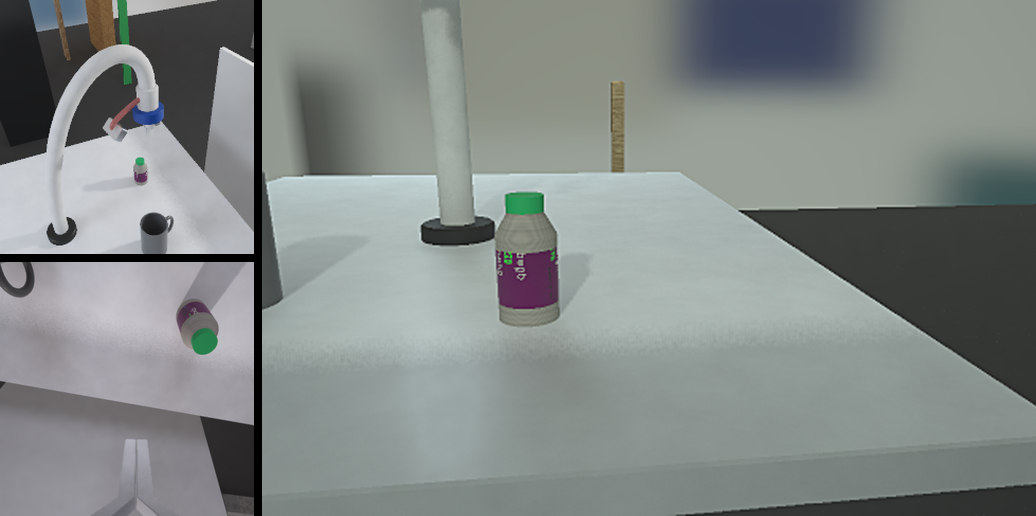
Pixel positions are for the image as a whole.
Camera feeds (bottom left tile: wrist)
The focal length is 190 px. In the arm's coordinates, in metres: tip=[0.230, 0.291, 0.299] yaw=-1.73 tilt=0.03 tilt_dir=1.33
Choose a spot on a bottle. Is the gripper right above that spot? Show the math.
Bottle: pixel (197, 326)
Going straight down, the gripper lands at: (142, 304)
Offset right in the image ≈ 0.071 m
Offset up in the image ≈ 0.000 m
Image right, in the arm's axes = (cos(yaw), sin(yaw)) = (cos(-1.73), sin(-1.73)) = (-0.159, -0.987)
Image up, in the arm's axes = (-sin(yaw), cos(yaw)) = (0.987, -0.159)
Move = offset right · image right + offset up · image up = 0.071 · (-0.159, -0.987) + 0.000 · (0.987, -0.159) = (-0.011, -0.070) m
Target = tip + move = (0.230, 0.291) + (-0.011, -0.070) = (0.219, 0.221) m
Distance to move = √((-0.011)² + (-0.070)²) = 0.071 m
Lined up (within 0.02 m)? 0.071 ≥ 0.02, so no
